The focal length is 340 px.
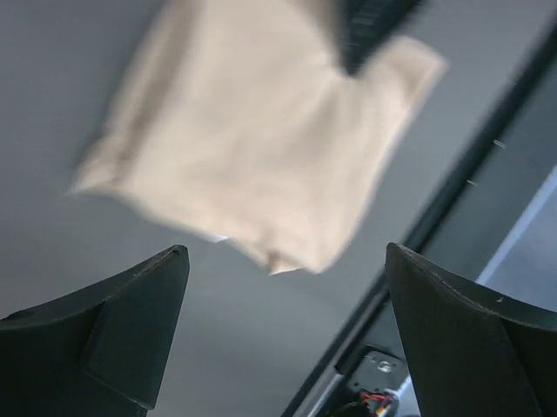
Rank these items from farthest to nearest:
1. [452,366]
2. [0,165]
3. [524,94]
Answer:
[524,94] > [0,165] > [452,366]

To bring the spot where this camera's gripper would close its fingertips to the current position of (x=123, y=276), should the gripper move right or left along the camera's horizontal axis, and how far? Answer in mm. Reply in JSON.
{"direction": "left", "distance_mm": 50}

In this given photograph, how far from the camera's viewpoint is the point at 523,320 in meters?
0.066

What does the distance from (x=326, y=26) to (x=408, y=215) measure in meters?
0.219

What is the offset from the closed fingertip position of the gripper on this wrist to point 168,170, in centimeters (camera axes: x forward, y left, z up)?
(8.4, 8.0, 4.6)

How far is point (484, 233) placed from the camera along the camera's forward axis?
1.377 feet

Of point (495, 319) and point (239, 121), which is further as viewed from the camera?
point (239, 121)

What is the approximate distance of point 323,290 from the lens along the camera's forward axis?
1.179ft

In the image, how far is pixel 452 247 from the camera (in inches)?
16.09

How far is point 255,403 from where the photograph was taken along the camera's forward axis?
1.241 feet

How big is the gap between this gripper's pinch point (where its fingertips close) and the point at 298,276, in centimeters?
19.8

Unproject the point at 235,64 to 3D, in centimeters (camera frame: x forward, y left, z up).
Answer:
(22.9, 3.2, 9.8)

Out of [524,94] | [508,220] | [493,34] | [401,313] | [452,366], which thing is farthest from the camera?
[508,220]

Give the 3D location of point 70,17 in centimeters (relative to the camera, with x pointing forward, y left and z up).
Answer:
(20.6, 13.1, 11.8)

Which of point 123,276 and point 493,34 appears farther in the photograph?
point 493,34

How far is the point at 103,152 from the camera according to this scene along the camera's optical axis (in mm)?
237

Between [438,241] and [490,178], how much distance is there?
9.5 centimetres

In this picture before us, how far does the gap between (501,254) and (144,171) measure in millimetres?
449

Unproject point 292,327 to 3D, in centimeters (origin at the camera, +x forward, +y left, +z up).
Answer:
(36.1, -1.1, -12.5)

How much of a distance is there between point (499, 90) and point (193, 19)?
32.3cm

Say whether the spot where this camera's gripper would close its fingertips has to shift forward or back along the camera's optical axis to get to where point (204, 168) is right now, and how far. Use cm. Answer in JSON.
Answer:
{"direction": "forward", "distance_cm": 9.1}

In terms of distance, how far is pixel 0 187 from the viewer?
222 millimetres

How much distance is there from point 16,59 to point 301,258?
0.785ft

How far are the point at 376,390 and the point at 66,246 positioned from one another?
1.319 feet

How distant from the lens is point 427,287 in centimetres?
10.3

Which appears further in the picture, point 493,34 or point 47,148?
point 493,34

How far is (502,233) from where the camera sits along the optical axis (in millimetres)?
433
